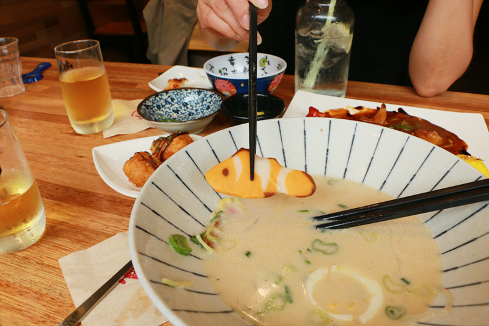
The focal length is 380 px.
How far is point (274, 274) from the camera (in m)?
0.265
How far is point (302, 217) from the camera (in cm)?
30.7
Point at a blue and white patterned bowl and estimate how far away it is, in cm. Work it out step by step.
Position in the image: (181, 109)
Opposite edges: (137, 112), (220, 106)
Apparent size = √((220 − 137)² + (112 − 106)²) = 83 px
True size ≈ 10.2 cm
Distance = focal length × true size ÷ apparent size = 380 × 10.2 ÷ 83 = 46.7 cm
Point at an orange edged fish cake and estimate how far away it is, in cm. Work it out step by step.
Position in the image: (261, 181)
Opposite edges: (206, 172), (315, 185)
Apparent size = √((315 − 206)² + (185 − 172)²) = 110 px
True size ≈ 8.5 cm
Distance = focal length × true size ÷ apparent size = 380 × 8.5 ÷ 110 = 29.4 cm
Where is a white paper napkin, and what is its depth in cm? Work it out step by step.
Position in the image: (126, 118)
Opposite edges: (104, 137), (142, 100)
Apparent size = √((142 − 104)² + (137 − 100)²) = 53 px
True size ≈ 6.7 cm
Distance = focal length × true size ÷ apparent size = 380 × 6.7 ÷ 53 = 48.0 cm
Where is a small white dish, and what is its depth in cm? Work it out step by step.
Position in the image: (117, 159)
Opposite edges: (100, 177), (197, 135)
Apparent size = √((197 − 100)² + (177 − 135)²) = 106 px
True size ≈ 10.5 cm
Distance = focal length × true size ÷ apparent size = 380 × 10.5 ÷ 106 = 37.6 cm
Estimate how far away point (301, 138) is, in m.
0.348
